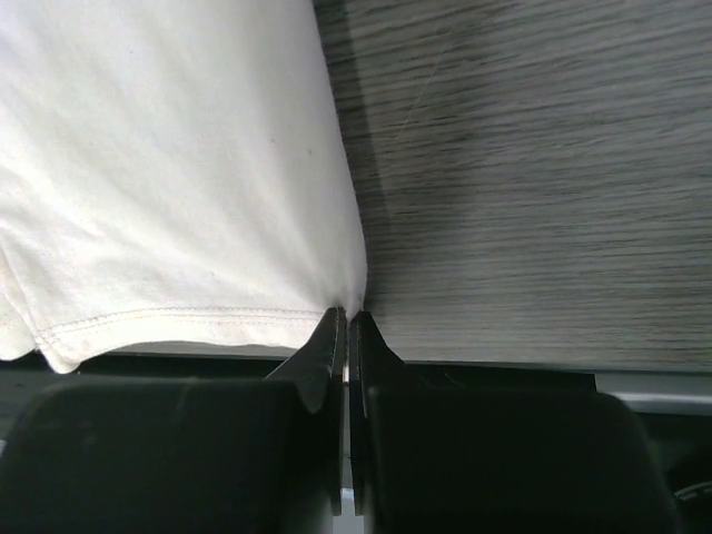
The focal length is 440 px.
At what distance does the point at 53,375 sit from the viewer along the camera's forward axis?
0.821ft

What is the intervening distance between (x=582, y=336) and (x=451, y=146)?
7.8 centimetres

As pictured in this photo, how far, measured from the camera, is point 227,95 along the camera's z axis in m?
0.103

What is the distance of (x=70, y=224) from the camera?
14.3 centimetres

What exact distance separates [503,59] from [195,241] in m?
0.101

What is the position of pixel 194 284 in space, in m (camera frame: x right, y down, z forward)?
(-0.057, 0.006, 0.152)

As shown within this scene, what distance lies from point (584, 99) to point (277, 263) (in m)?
0.093

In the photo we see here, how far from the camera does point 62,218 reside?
0.467 feet

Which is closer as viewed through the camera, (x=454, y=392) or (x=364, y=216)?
(x=454, y=392)

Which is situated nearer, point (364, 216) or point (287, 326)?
point (364, 216)

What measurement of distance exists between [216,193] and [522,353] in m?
0.113

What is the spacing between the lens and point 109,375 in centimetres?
22.9

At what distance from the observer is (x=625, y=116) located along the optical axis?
9.0 centimetres

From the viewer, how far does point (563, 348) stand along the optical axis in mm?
144

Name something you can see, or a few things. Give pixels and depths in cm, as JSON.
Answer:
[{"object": "shirt", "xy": [167, 167], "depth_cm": 12.2}]

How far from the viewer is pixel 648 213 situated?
0.342 feet

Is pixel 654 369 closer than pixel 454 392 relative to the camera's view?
No

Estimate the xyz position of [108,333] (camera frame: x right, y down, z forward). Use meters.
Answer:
(-0.100, 0.027, 0.174)
